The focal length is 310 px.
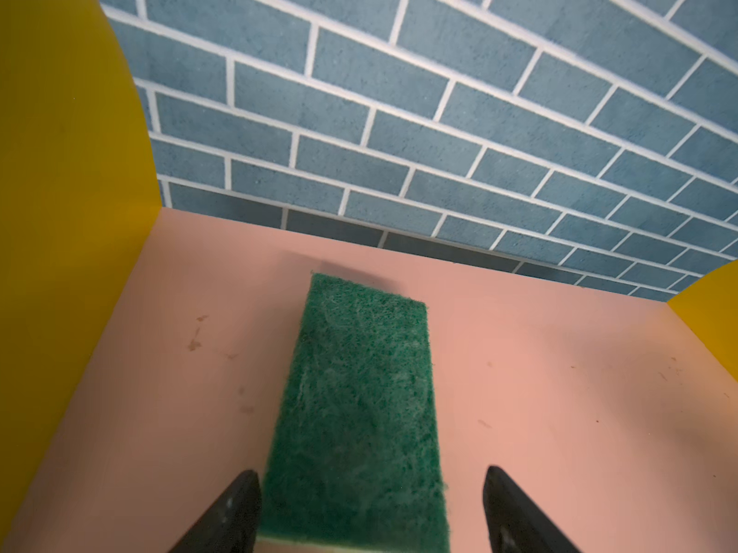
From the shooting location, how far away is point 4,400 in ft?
0.280

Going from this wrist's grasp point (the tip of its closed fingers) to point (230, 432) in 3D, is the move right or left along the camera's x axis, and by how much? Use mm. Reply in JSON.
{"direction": "left", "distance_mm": 56}

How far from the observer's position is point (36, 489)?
95 millimetres

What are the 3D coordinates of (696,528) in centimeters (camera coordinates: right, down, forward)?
(18.5, 13.2, 16.4)

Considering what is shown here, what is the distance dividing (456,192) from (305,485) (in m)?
0.333

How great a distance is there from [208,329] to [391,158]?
250 millimetres

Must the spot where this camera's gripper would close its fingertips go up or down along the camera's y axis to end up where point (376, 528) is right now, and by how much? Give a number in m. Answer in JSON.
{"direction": "down", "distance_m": 0.024}

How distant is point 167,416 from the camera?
0.121m

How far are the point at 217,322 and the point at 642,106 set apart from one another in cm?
42.8

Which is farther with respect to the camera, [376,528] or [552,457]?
[552,457]

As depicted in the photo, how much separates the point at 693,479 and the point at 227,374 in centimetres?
28.7

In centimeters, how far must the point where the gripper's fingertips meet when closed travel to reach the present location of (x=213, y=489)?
6.2

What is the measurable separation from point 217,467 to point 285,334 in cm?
6.3

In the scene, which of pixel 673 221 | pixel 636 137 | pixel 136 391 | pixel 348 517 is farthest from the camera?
pixel 673 221

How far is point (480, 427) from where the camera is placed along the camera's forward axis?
16.1 cm

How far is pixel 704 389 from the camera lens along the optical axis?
0.850 ft

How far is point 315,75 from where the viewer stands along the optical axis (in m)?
0.277

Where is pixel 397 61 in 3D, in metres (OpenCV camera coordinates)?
(0.024, -0.167, 0.277)

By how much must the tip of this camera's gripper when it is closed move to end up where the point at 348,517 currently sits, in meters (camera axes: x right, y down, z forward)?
(-0.006, 0.019, 0.011)

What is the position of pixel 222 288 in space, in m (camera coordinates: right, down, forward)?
(-0.080, 0.007, 0.169)

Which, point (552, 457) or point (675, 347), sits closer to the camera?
point (552, 457)

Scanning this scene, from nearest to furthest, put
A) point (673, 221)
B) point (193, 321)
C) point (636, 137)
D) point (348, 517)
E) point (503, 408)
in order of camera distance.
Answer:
point (348, 517)
point (193, 321)
point (503, 408)
point (636, 137)
point (673, 221)

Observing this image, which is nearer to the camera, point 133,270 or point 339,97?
point 133,270

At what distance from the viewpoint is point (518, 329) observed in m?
0.228

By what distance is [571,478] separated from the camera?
159 millimetres

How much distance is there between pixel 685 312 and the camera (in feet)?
1.078

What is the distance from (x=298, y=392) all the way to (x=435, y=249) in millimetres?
332
